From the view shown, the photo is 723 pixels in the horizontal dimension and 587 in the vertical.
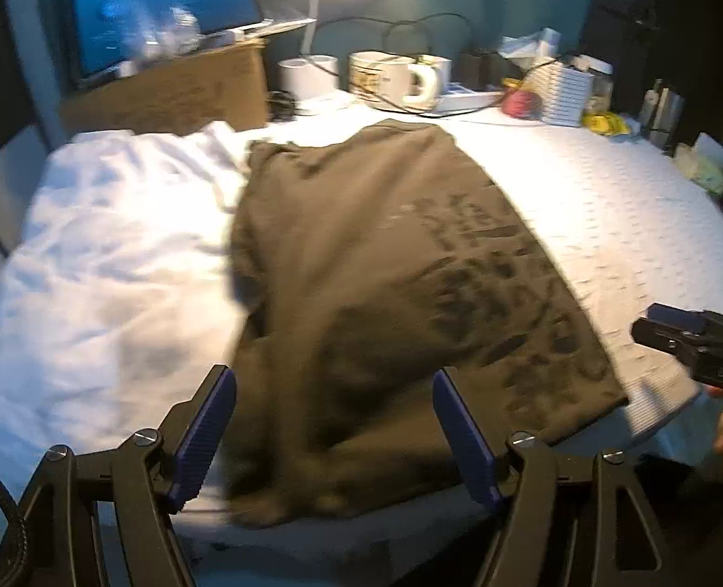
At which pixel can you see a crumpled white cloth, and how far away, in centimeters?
(115,263), 19.7 centimeters

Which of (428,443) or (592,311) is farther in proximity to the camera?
(592,311)

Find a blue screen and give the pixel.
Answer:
(158,8)

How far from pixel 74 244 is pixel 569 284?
41.8 cm

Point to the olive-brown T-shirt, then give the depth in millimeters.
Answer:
[392,273], 208 millimeters

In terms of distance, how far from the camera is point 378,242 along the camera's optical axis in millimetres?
233

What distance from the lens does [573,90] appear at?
0.416m

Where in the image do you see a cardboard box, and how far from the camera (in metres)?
[175, 90], 0.287 metres

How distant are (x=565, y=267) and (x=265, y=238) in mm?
255

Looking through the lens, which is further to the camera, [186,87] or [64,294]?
[186,87]

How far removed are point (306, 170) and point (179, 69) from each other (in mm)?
206

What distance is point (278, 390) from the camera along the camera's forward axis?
159mm

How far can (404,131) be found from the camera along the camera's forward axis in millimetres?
340

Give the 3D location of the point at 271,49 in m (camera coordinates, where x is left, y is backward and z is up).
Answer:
(0.130, -0.394, 0.374)

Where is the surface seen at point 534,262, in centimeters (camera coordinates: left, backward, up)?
(-13.9, -24.0, 2.4)

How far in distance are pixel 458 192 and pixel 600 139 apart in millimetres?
439

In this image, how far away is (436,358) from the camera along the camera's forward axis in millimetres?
185

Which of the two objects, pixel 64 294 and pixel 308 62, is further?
pixel 308 62

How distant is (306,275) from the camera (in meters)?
0.201

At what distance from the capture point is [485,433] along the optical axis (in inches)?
2.97

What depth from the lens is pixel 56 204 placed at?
0.200 m
